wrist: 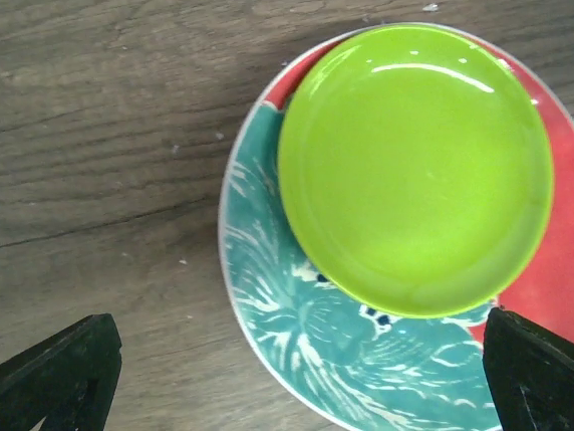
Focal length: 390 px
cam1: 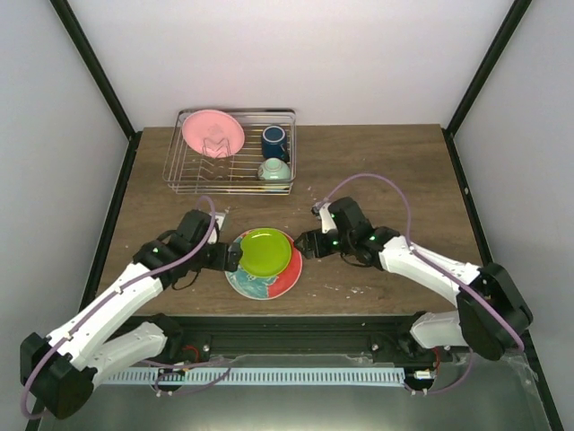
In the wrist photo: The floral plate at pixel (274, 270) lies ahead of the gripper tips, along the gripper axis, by 8.8 centimetres.
